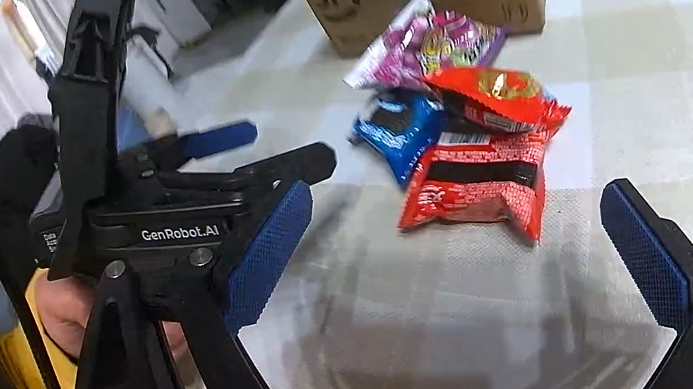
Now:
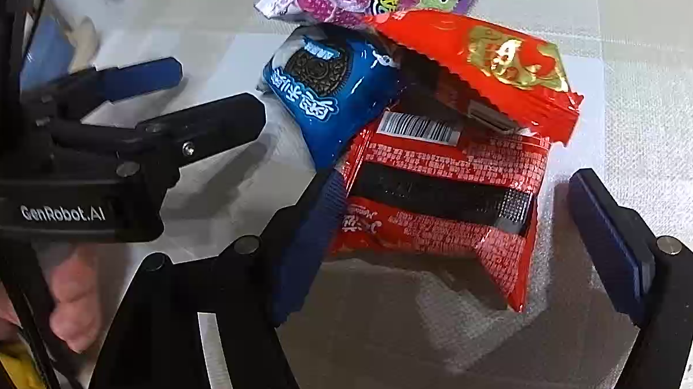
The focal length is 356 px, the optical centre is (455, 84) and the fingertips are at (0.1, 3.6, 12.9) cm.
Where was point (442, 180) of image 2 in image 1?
[480, 164]
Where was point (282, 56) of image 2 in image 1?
[366, 114]
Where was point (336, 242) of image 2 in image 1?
[415, 212]
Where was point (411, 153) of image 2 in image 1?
[460, 152]
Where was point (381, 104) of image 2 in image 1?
[437, 131]
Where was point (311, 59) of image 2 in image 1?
[387, 113]
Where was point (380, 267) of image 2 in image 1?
[446, 224]
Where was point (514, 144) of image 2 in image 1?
[523, 138]
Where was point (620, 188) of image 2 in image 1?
[607, 162]
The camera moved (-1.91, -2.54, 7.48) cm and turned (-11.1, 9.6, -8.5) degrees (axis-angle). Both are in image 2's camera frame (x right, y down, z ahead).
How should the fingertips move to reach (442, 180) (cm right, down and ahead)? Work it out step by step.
Same point in image 1: (480, 164)
Lens distortion: small
Without the rotation = (480, 164) rotated by (11.1, -9.6, 8.5) degrees = (414, 92)
Parallax in y = 92 - 180 = -88 px
Pixels from centre = 92 - 84 = 8 px
Depth = (focal length * move down - pixels from centre * move ahead) / parallax = (356 * (-2.54) - 8 * 7.48) / (-88) = (-904.24 - 59.84) / (-88) = -964.08 / (-88) = 11.0 cm
Right of the camera = (x - centre x) * depth / focal length = (442 - 455) * 11.0 / 356 = -0.4 cm
Down from the camera = (y - centre y) * depth / focal length = (180 - 84) * 11.0 / 356 = 3.0 cm
From the fingertips = (right, down, depth) - fingertips = (-0.4, 3.0, 11.0) - (0.1, 3.6, 12.9) = (-0.5, -0.6, -1.9) cm
If I closed now, would that point be between the fingertips? maybe
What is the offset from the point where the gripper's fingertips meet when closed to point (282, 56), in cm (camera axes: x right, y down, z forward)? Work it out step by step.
Same point in image 1: (366, 114)
Lens distortion: too large to triangulate
Estimated depth ~ 15.6 cm
Right of the camera ~ -8.3 cm
Down from the camera ~ -1.4 cm
From the fingertips = (right, down, depth) - fingertips = (-8.3, -1.4, 15.6) - (0.1, 3.6, 12.9) = (-8.4, -5.0, 2.7) cm
If I closed now, would that point be between the fingertips? no
